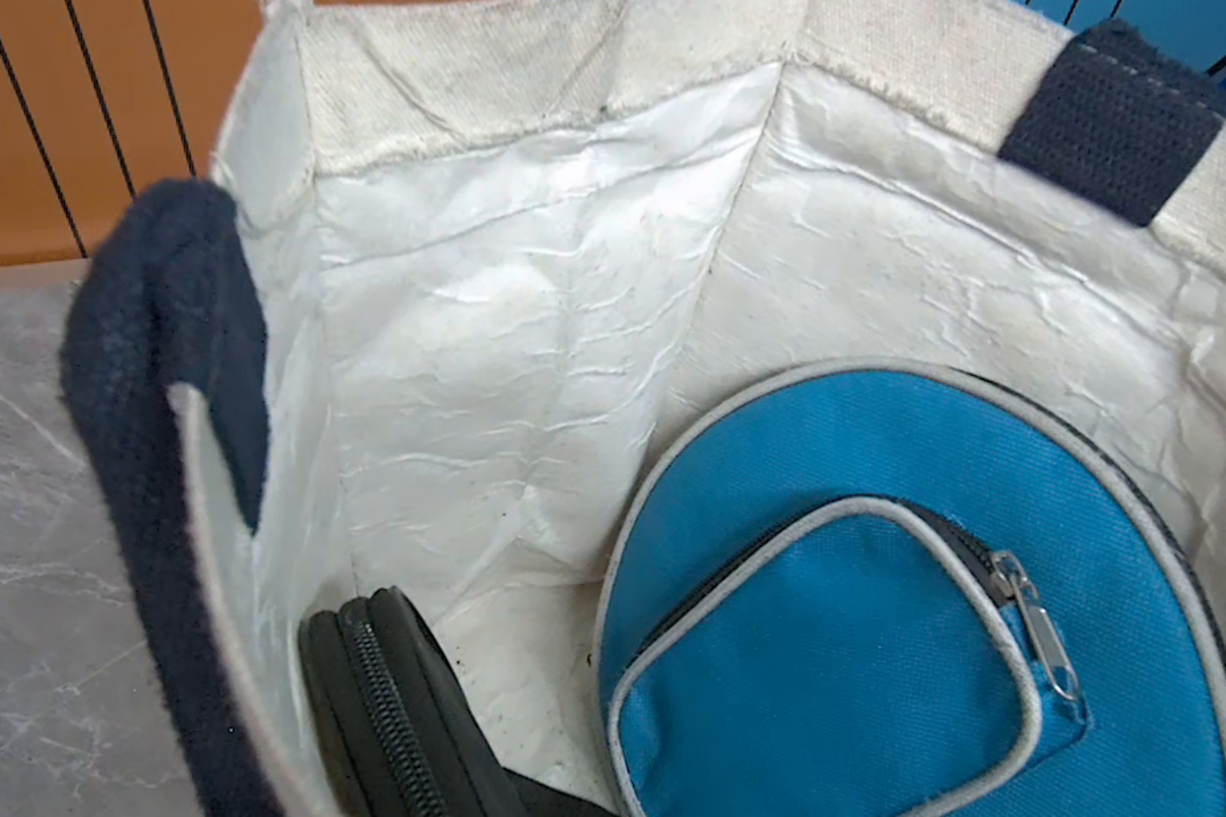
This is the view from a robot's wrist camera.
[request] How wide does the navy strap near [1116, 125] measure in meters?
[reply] 0.037
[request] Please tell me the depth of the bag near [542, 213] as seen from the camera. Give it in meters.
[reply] 0.215
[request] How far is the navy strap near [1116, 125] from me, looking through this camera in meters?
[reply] 0.202
